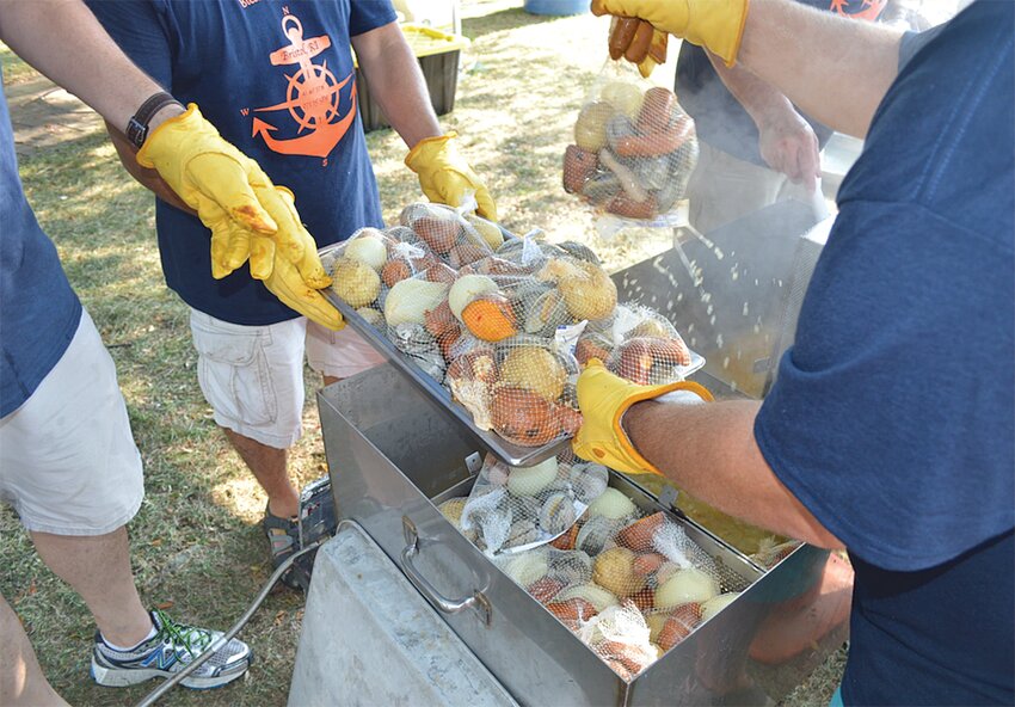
Roughly how long would you say the white sneaker with green laces near (171,657) is?
0.27 m
Could a parallel gripper set to 0.2 m close around the yellow rubber glove near (226,195)? Write 1 for yes and 0 for no.
1
What's the grasp width for the white sneaker with green laces near (171,657)?
0.10 m
Determine the physical width of the blue t-shirt sleeve near (898,387).
0.20 m
Need the yellow rubber glove near (226,195)'s length.
0.31 m
